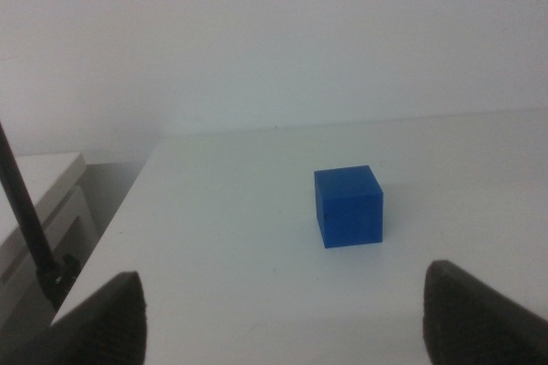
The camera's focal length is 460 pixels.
(1) After a 300 mm push forward along its pointing axis, is the end effector still shy of the blue cube seen at <347, 188>?
A: No
B: Yes
Solution: A
(2) does the gripper need to shift left to line up with the blue cube seen at <347, 188>
A: Yes
B: No
Solution: B
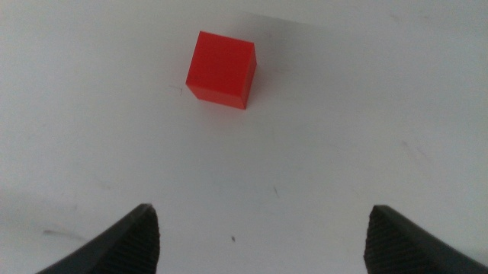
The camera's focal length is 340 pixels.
(3) After a 460 mm push forward along its pointing axis, is the end effector still shy of the red cube seen at <223, 67>?
A: No
B: Yes
Solution: A
(4) does the gripper need to shift left to line up with the red cube seen at <223, 67>
A: Yes
B: No
Solution: A
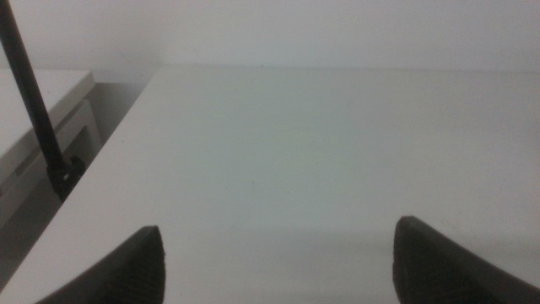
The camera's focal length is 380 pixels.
(5) After a 150 mm push forward along its pointing axis, is the end effector still shy of the thin black rod seen at <12, 40>?
A: Yes
B: No
Solution: A
(6) does the gripper need to shift left to line up with the thin black rod seen at <12, 40>
A: Yes
B: No
Solution: A
